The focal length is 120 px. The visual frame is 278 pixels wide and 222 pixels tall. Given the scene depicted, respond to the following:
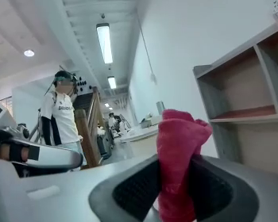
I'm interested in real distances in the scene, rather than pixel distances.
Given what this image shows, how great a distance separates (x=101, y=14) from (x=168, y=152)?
2.414 m

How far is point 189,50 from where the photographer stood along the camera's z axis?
0.680 m

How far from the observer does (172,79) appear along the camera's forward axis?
1.036 m

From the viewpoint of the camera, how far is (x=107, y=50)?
2.193 metres

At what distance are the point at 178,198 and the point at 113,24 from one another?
259.5 cm

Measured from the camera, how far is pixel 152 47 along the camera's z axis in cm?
134.6

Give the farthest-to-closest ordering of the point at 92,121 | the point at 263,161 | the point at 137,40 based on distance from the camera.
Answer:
the point at 92,121, the point at 137,40, the point at 263,161

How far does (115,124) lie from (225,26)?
11.984 ft

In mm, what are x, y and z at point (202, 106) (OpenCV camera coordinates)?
(408, -27, 698)

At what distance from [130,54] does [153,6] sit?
1.846 metres

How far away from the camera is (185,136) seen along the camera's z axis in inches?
3.60

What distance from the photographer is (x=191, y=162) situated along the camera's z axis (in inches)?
3.49

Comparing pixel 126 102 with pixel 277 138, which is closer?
pixel 277 138

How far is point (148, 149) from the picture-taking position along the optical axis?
37.20 inches

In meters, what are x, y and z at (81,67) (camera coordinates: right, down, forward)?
(-1.495, -1.036, 2.941)

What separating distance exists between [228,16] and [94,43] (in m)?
2.708

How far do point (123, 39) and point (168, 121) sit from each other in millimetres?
2857

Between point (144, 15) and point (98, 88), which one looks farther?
point (98, 88)

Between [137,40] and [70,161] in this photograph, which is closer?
[70,161]

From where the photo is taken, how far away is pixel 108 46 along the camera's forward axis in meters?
2.078

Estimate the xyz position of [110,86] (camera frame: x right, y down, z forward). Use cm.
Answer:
(-89.4, -73.6, 379.9)

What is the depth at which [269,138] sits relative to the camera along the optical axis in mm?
291

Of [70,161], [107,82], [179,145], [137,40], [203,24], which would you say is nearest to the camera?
[179,145]
